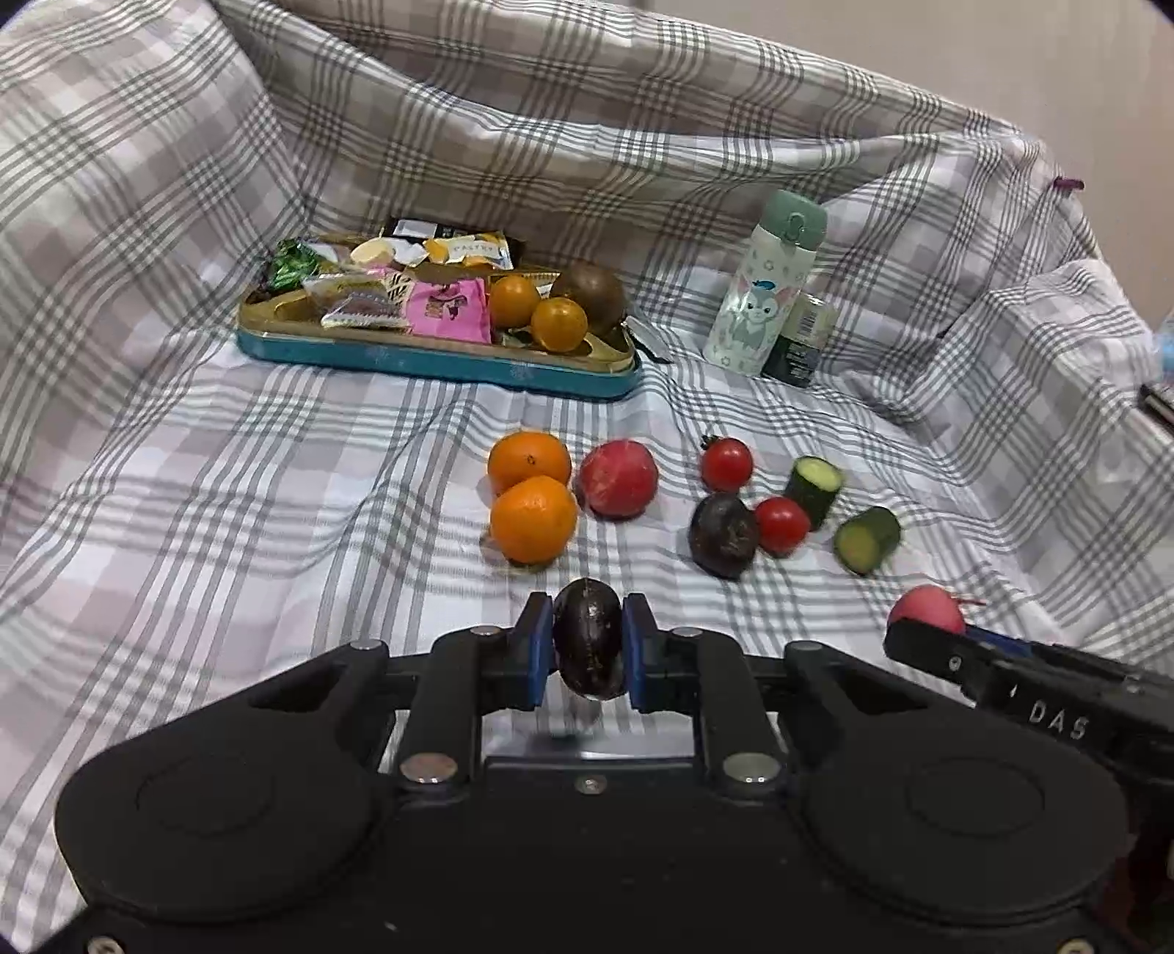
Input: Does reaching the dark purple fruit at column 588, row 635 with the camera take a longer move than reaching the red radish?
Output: No.
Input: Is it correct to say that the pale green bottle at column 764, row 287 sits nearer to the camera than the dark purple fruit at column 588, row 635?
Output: No.
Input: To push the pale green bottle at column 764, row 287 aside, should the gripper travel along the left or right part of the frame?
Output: Right.
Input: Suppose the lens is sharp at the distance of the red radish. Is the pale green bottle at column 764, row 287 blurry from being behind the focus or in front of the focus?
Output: Behind the focus.
